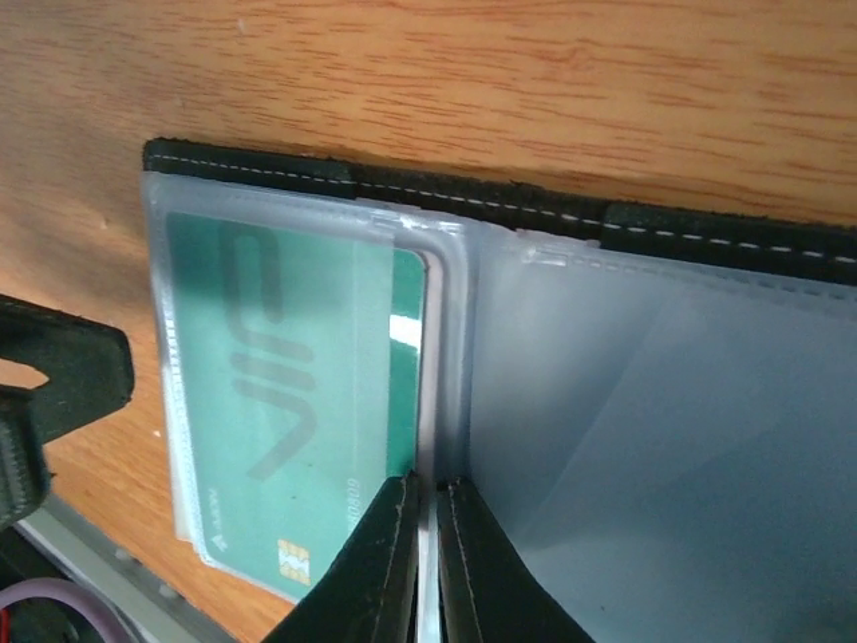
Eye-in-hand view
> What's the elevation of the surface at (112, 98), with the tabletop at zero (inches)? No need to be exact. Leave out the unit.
0
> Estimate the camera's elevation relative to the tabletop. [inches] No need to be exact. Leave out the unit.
3
